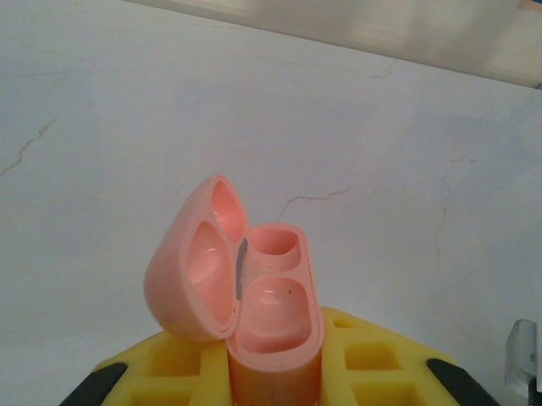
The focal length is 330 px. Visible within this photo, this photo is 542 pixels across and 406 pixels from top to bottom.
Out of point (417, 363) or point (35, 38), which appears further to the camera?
point (35, 38)

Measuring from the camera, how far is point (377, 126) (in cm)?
41.9

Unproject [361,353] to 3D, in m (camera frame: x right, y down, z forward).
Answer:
(0.019, 0.032, 0.070)

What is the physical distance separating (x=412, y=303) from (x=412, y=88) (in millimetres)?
364

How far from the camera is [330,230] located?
0.978ft

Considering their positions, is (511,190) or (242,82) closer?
(242,82)

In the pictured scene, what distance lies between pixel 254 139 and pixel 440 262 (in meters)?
0.217

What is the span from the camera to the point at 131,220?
243 millimetres

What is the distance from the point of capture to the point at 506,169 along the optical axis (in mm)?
463

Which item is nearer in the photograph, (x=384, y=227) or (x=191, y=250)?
(x=191, y=250)

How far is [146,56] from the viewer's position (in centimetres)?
35.3

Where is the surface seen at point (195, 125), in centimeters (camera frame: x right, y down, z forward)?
(-7.3, -7.3, 31.8)

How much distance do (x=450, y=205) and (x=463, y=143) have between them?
0.145 meters

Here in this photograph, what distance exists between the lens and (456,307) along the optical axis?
0.964ft

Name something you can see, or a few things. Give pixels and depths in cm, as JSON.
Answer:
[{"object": "salmon-pink charging case", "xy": [273, 326], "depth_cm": 7.6}]

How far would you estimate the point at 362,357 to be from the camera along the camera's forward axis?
2.77 inches

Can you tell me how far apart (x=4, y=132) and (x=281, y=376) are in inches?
11.44

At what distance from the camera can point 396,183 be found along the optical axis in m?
0.366
